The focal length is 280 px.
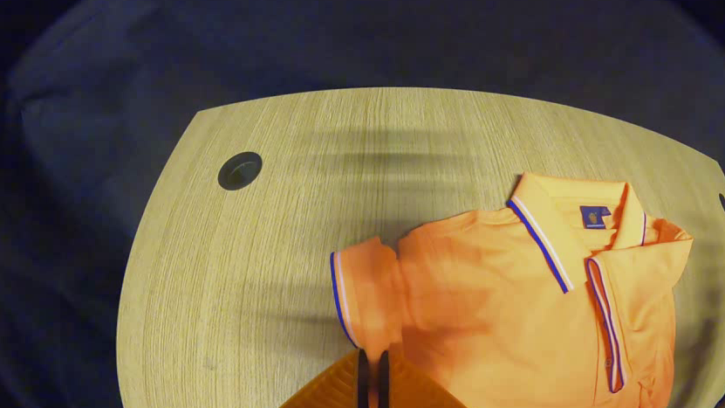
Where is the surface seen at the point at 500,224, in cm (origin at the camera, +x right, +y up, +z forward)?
(12.0, -1.7, 22.2)

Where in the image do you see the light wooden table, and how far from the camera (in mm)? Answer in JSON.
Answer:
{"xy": [235, 301], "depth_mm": 217}

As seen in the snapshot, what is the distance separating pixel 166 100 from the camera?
0.350m

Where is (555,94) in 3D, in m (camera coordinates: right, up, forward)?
(0.267, 0.189, 0.299)

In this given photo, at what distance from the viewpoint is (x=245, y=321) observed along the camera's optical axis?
207 millimetres

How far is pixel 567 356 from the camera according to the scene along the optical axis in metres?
0.150

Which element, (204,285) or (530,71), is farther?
(530,71)

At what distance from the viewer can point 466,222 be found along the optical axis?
227 millimetres

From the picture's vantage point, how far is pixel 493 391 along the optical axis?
14.8 centimetres

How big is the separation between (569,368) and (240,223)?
0.343m

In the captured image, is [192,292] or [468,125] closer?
[192,292]

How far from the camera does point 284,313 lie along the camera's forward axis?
208 millimetres

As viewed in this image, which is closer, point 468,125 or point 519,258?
point 519,258

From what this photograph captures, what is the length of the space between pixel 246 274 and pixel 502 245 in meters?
0.227

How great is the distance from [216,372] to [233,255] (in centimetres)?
12.8

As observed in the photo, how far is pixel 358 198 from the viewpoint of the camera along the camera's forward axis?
260 mm

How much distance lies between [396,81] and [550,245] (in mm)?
292

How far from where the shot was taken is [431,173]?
266 mm

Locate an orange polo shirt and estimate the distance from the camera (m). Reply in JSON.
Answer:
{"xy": [531, 328], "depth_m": 0.170}
